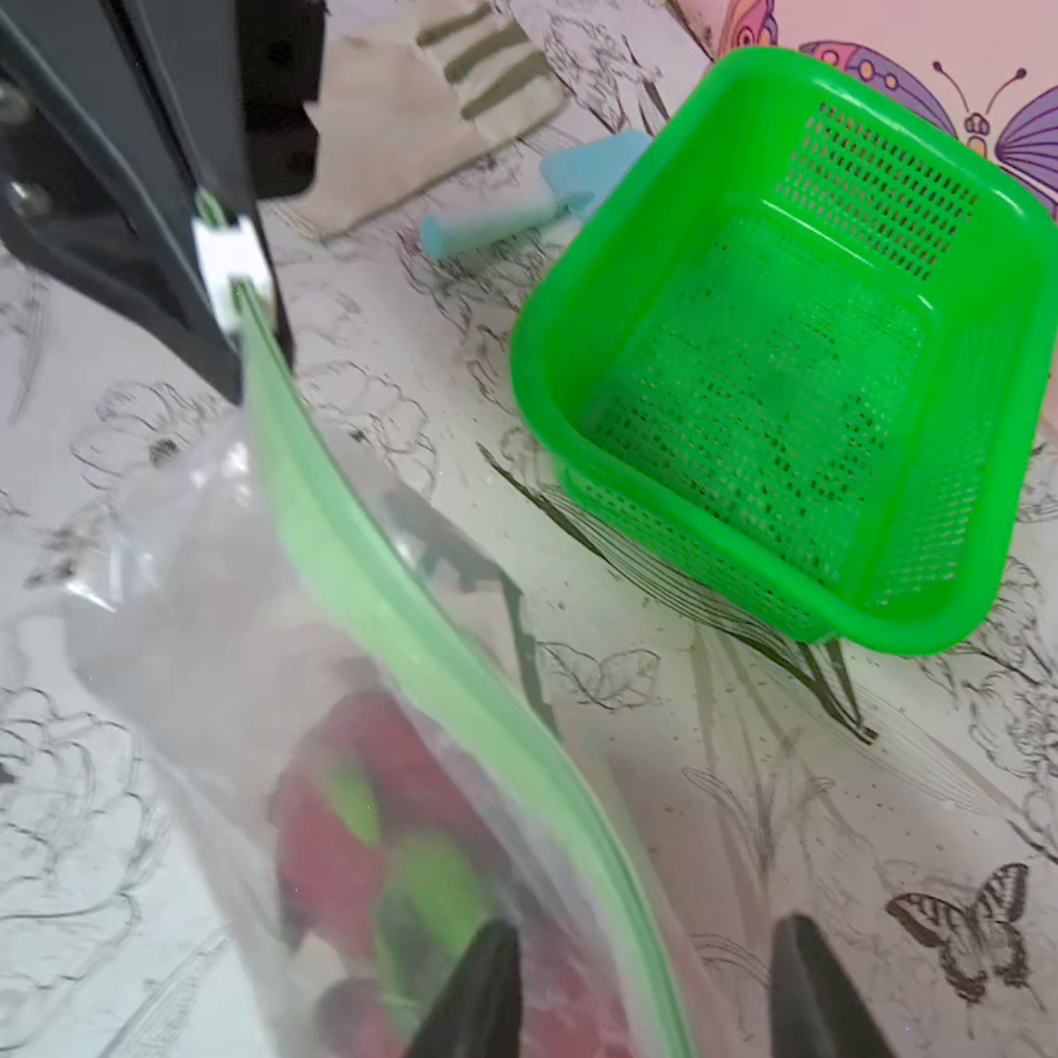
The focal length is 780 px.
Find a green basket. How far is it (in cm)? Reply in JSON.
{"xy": [782, 348], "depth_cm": 54.9}
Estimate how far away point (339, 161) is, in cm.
51.5
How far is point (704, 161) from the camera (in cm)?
51.8
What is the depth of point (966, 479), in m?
0.444
